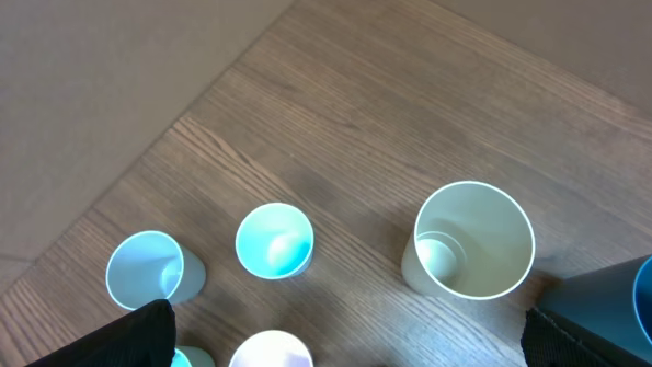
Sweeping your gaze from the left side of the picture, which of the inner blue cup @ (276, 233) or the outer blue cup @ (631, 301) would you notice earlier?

The inner blue cup

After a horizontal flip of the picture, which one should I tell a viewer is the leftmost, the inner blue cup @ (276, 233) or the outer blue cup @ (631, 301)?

The outer blue cup

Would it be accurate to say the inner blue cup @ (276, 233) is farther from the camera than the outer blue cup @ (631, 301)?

Yes

